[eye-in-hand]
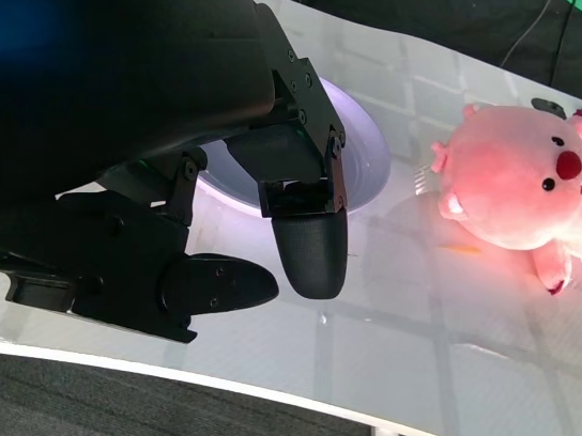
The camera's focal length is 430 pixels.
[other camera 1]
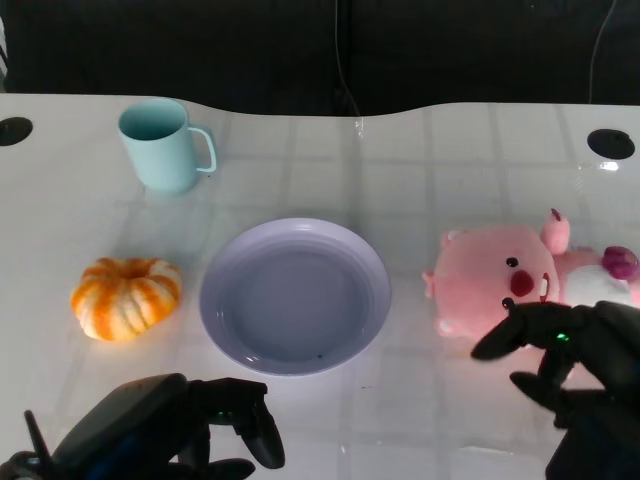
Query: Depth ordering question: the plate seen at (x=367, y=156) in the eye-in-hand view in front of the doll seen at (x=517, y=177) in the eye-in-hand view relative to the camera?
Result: No
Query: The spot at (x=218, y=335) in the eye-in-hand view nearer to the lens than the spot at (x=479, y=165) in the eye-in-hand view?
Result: Yes
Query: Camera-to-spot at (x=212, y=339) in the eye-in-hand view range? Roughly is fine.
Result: 25 cm
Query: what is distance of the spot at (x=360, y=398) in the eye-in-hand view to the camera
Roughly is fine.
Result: 26 cm
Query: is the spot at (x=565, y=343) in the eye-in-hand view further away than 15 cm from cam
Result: Yes
